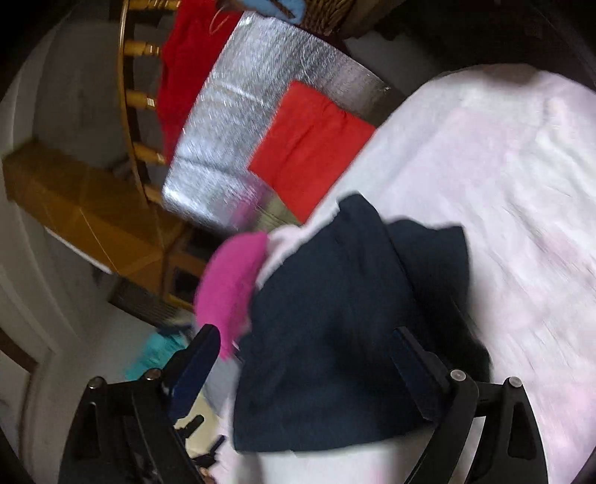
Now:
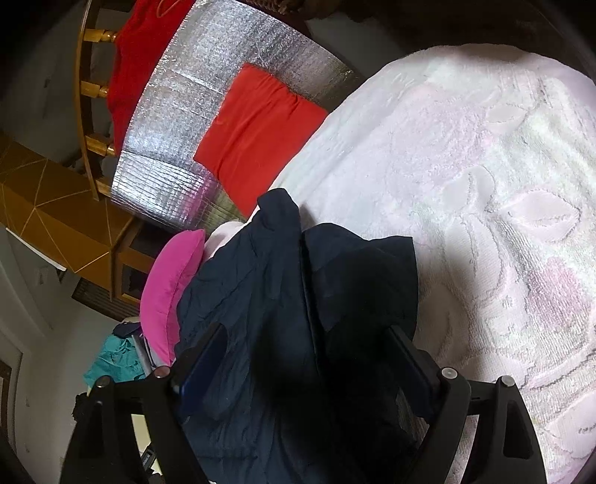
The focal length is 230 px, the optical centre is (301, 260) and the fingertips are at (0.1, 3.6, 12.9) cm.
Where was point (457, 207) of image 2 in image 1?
[491, 202]
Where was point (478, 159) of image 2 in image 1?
[502, 167]
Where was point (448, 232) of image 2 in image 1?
[486, 220]
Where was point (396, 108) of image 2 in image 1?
[440, 127]
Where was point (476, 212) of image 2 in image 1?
[504, 205]
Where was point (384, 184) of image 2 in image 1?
[437, 188]
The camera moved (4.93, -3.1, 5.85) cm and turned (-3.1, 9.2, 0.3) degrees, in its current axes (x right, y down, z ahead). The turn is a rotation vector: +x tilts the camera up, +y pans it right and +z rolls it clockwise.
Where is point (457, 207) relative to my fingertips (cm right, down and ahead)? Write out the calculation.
Same point in image 1: (491, 202)
Lens distortion: too large to triangulate
Depth: about 12.3 cm
Right of the camera: about 10.3 cm
Down from the camera: about -3.5 cm
Offset = (right, down, depth) - fingertips = (10.3, -3.5, 12.3) - (0.1, 3.6, 12.9) = (10.2, -7.1, -0.6) cm
Between the fingers? no
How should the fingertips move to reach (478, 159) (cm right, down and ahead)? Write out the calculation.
Same point in image 1: (502, 167)
Lens distortion: too large to triangulate
Depth: about 11.3 cm
Right of the camera: about 12.3 cm
Down from the camera: about -7.0 cm
Offset = (right, down, depth) - fingertips = (12.3, -7.0, 11.3) - (0.1, 3.6, 12.9) = (12.2, -10.6, -1.6) cm
Between the fingers? no
